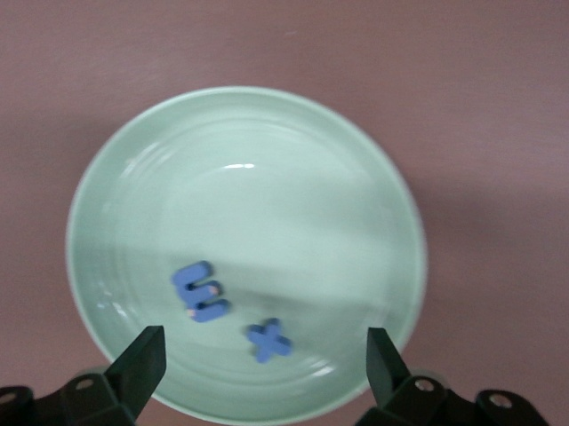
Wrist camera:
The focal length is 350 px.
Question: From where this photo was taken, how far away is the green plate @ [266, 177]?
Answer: About 0.20 m.

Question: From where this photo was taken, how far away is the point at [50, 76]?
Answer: About 0.20 m.

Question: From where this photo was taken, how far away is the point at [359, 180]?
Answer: About 0.19 m.

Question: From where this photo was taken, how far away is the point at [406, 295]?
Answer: About 0.19 m.

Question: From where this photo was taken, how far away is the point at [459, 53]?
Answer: About 0.19 m.

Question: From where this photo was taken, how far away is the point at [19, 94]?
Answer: About 0.20 m.

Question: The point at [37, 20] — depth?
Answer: About 0.20 m.

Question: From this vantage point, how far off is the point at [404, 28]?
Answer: About 0.18 m.

